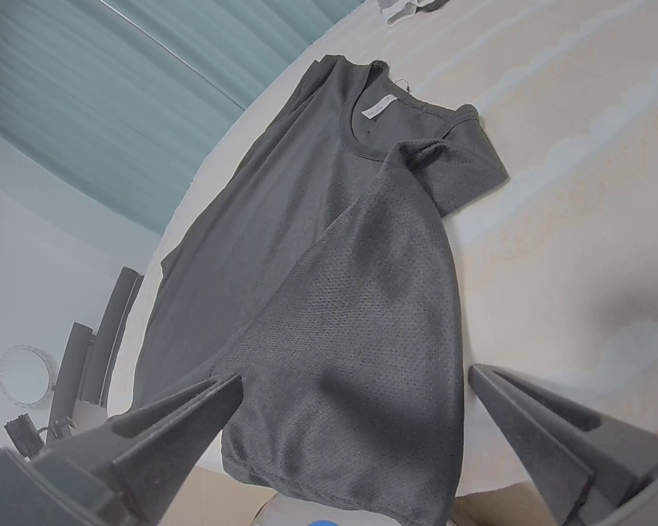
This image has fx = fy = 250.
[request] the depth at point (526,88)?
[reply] ~0.103m.
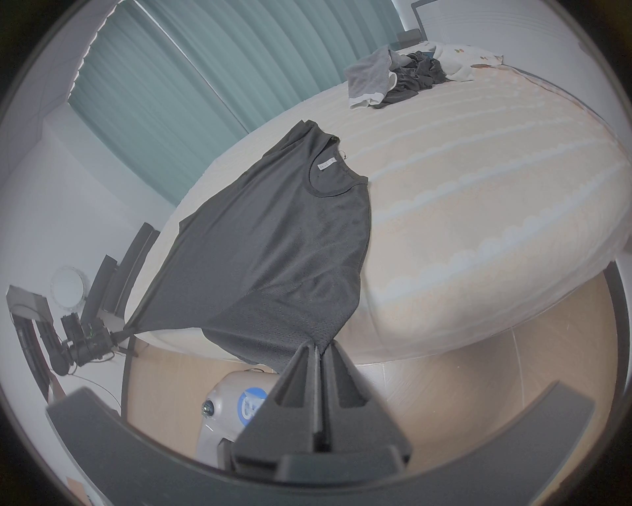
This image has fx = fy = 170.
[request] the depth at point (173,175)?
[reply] ~1.695m.
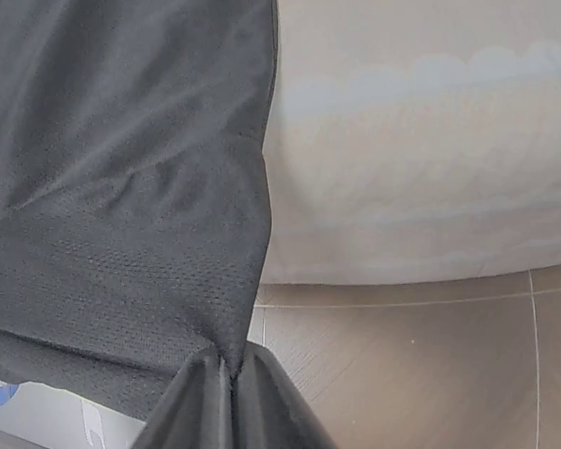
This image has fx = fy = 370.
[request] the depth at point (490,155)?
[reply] ~0.158m.
